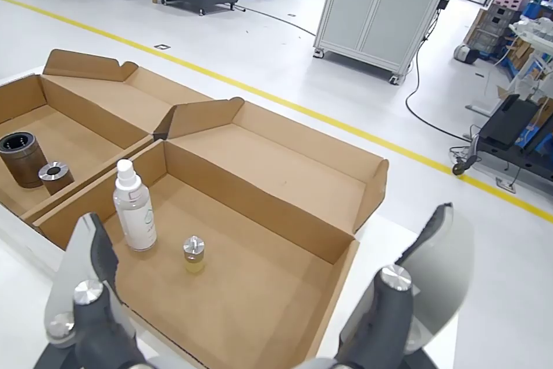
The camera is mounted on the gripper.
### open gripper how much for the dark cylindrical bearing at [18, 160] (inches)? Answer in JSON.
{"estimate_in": 2.1}

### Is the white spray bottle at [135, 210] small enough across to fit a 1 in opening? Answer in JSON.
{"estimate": false}

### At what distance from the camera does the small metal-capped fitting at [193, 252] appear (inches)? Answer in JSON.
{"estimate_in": 13.3}

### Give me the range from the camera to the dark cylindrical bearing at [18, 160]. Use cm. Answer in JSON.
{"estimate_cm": 38.4}

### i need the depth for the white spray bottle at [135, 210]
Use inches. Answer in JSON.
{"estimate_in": 12.6}

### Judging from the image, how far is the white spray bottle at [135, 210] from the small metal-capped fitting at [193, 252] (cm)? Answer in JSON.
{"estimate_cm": 8.3}

